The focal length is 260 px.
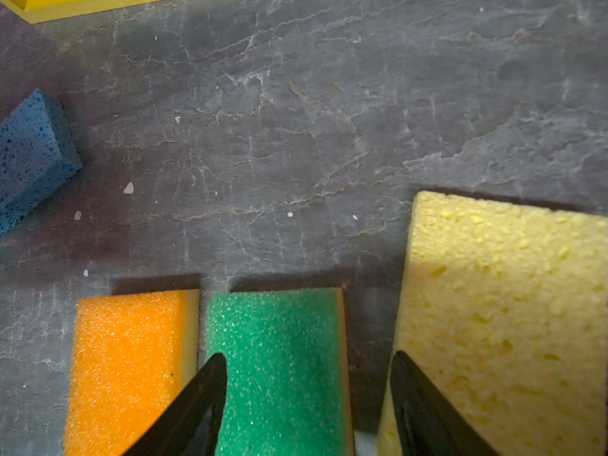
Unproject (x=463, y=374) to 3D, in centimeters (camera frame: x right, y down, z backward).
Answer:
(6.6, 5.6, -10.7)

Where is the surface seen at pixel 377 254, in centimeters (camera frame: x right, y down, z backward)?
(3.9, 1.3, -13.7)

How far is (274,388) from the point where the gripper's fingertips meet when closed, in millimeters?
34

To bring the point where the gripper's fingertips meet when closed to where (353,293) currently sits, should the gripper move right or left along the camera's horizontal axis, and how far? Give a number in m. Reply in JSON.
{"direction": "right", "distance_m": 0.027}

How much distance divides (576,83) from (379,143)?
0.324ft

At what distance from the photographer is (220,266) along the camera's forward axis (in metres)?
0.159

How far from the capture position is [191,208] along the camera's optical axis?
6.71 inches

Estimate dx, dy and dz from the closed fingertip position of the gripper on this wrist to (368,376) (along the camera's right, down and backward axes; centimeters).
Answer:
(3.3, 2.1, -3.3)

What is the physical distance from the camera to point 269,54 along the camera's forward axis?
176 mm

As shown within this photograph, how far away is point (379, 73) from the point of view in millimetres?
154

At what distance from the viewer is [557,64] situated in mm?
131

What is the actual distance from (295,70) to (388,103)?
0.217 ft

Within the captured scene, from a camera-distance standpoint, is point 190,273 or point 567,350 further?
point 190,273

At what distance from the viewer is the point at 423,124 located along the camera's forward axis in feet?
0.468

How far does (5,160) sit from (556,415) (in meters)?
0.366

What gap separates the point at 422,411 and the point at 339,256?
3.09 inches

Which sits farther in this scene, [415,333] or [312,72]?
[312,72]

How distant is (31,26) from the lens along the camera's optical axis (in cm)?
25.3

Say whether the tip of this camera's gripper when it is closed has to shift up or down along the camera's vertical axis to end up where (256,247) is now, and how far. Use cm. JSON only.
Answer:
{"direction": "up", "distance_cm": 3.7}

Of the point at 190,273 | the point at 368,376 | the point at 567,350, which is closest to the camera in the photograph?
the point at 567,350

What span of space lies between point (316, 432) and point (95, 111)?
0.264m

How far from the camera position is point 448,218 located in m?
0.118

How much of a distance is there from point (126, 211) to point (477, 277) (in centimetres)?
21.6

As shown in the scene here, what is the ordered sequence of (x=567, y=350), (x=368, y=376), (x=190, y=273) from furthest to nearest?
1. (x=190, y=273)
2. (x=368, y=376)
3. (x=567, y=350)

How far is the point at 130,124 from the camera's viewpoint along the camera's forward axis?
196mm

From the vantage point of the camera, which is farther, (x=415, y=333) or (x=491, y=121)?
(x=491, y=121)

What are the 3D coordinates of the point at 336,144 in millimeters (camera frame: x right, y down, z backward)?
(19, -47, -153)
